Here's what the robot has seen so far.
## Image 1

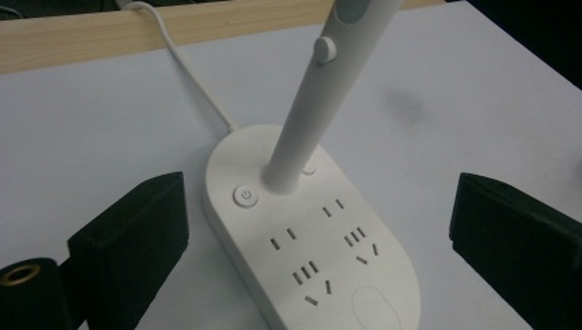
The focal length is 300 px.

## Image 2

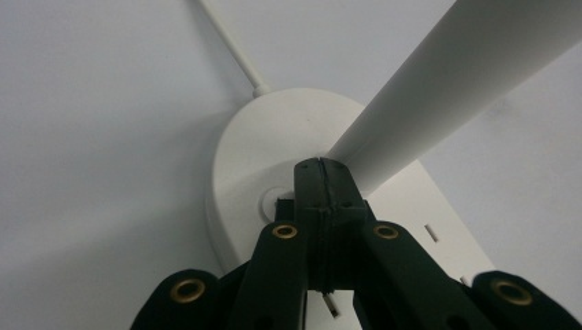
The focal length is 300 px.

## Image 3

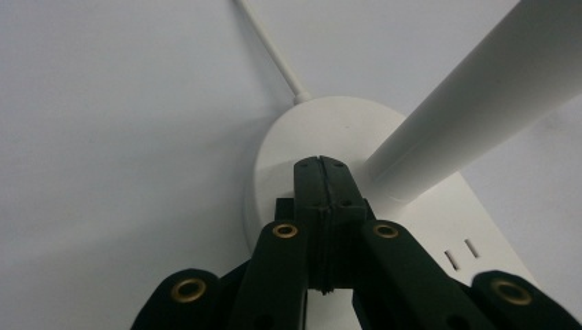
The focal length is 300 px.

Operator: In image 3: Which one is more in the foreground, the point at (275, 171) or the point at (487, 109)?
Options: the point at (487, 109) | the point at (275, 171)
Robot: the point at (487, 109)
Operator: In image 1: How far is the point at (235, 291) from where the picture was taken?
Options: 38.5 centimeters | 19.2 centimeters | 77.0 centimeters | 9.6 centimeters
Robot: 19.2 centimeters
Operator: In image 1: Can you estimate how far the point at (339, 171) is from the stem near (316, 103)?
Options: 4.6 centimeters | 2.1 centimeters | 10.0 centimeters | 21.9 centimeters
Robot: 10.0 centimeters
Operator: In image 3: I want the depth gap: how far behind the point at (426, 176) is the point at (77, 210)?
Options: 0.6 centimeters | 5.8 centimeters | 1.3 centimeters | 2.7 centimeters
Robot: 2.7 centimeters
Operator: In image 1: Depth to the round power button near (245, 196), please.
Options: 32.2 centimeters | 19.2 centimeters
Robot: 19.2 centimeters
